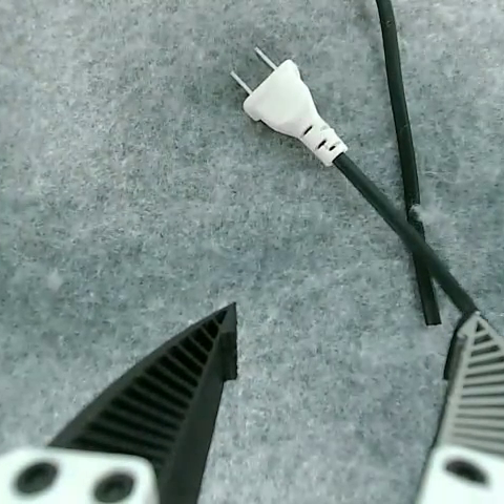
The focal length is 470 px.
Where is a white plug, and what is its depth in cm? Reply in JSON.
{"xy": [280, 102], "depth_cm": 17.0}
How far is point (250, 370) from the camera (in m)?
0.170
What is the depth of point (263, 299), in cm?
17.3
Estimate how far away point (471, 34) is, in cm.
18.3
